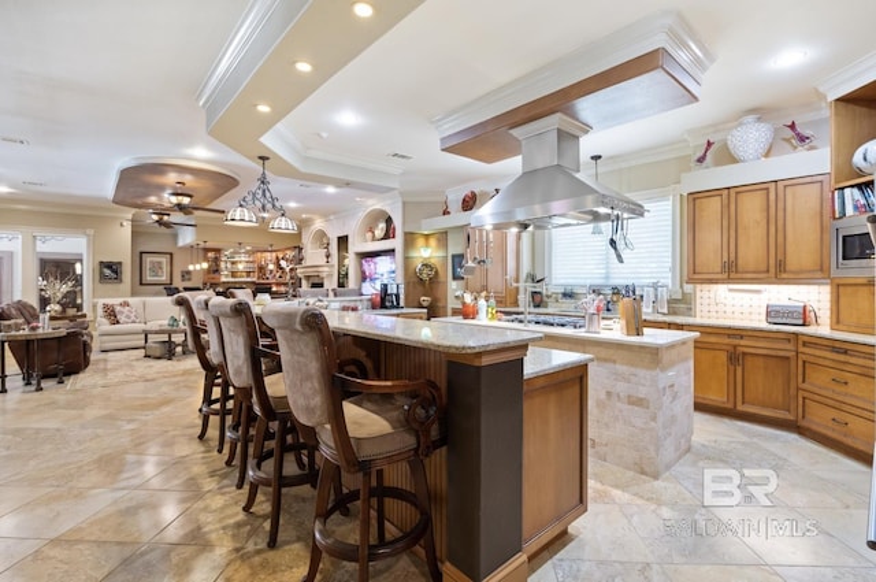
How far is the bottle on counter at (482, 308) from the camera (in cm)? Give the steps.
Opposite edges: (482, 292), (482, 321)
Physical size ≈ 31.1 cm
Size in pixels = 321 - 292 = 29 px
Focal length ≈ 410 px
Distance = focal length × physical size / size in pixels = 410 × 31.1 / 29 = 439.7 cm
